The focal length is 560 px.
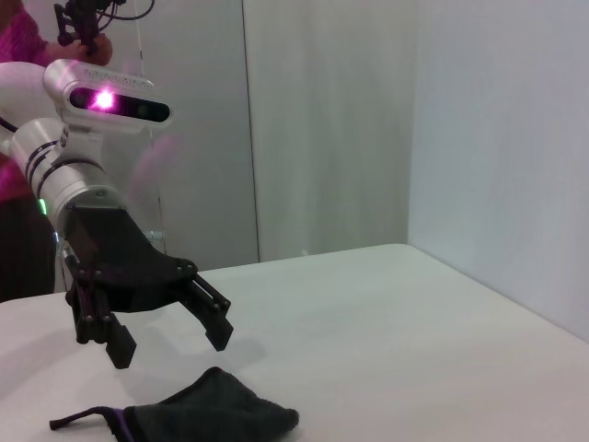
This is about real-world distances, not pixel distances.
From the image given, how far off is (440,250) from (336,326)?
0.253 metres

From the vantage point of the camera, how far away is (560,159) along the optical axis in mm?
575

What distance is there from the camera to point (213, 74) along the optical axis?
1.897 m

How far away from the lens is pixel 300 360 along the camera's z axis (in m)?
0.540

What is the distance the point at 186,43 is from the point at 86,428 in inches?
63.09

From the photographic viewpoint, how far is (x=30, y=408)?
0.470 meters

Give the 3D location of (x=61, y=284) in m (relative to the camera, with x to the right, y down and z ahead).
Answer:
(-0.821, 0.214, 1.928)

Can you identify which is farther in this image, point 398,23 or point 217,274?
point 398,23

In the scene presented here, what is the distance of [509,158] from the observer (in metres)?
0.643

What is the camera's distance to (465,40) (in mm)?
696

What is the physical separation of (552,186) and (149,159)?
60.54 inches

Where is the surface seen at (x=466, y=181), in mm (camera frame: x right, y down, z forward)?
(213, -53, 721)

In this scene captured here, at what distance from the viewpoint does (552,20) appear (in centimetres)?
56.5

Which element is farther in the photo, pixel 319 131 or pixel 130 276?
pixel 319 131

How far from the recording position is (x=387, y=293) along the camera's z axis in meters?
0.689

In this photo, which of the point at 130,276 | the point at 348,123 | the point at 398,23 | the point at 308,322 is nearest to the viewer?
the point at 130,276

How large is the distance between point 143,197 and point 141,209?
0.141 ft

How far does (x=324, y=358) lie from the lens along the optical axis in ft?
1.777

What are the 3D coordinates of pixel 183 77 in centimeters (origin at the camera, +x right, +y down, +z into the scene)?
(-39.0, -48.3, 186.9)

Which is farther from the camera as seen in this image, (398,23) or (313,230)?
(313,230)

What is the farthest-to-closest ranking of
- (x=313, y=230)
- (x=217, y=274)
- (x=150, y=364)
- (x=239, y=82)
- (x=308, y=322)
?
(x=239, y=82)
(x=313, y=230)
(x=217, y=274)
(x=308, y=322)
(x=150, y=364)

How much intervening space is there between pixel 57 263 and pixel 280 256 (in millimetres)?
751

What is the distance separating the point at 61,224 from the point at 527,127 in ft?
1.572
